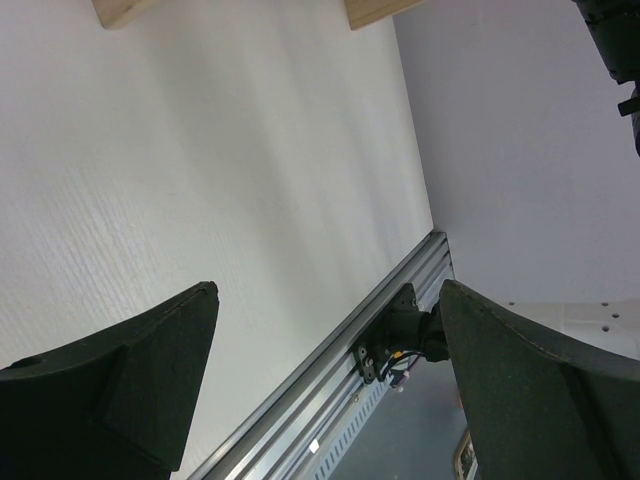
> From where this photo was taken, how far away is the metal rail near (330,391)? Use inches. Roughly is fine.
20
> What is the distance between the camera and the point at (594,269)? Use inches. Roughly is fine.
28
> Say the depth of the point at (495,157). Use inches. Roughly is fine.
29
> How far does the metal rail near (330,391) sit from the point at (81,382)? Use inches. Roughly is fine.
19
